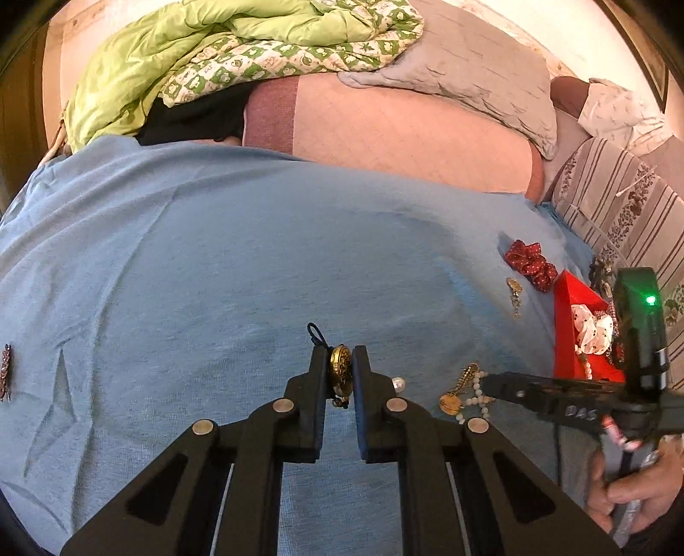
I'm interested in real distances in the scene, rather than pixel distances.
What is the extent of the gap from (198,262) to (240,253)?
43 mm

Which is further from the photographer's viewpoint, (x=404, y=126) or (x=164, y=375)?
(x=404, y=126)

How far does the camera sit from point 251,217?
28.7 centimetres

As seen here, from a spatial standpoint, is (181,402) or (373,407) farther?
(181,402)

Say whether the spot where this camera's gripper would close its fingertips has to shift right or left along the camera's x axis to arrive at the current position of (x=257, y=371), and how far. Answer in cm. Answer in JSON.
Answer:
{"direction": "left", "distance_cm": 5.8}

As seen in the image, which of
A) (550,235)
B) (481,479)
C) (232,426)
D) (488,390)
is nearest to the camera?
(481,479)

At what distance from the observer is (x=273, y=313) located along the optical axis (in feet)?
0.680

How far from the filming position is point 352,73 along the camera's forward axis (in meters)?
0.393

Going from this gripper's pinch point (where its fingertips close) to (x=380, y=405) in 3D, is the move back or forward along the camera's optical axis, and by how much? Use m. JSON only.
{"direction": "back", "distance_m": 0.050}

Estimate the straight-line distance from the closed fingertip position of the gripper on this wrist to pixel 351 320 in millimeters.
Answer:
89

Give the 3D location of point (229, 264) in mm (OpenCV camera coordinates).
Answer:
(-104, -20, 232)

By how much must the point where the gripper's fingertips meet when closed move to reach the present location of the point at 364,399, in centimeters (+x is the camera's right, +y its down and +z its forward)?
(0.9, 0.4, -4.7)

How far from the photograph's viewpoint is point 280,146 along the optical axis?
44.8 centimetres

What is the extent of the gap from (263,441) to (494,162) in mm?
701

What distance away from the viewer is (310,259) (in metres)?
0.258

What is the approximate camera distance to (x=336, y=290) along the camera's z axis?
237 mm

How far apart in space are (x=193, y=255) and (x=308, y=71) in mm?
421

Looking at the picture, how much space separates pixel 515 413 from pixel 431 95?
59.5cm

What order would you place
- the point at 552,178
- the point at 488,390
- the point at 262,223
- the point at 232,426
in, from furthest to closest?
the point at 552,178, the point at 262,223, the point at 488,390, the point at 232,426

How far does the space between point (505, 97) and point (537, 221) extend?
0.325 meters

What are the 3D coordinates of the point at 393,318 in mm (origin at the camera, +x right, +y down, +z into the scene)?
(47, 29, 228)

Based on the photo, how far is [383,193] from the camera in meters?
0.393

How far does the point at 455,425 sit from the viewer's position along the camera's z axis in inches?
2.80

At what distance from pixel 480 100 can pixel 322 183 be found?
457 millimetres

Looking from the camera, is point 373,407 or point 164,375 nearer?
point 373,407

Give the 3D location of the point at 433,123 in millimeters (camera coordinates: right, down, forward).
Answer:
(199, -346, 457)

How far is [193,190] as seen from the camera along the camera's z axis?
0.303 metres
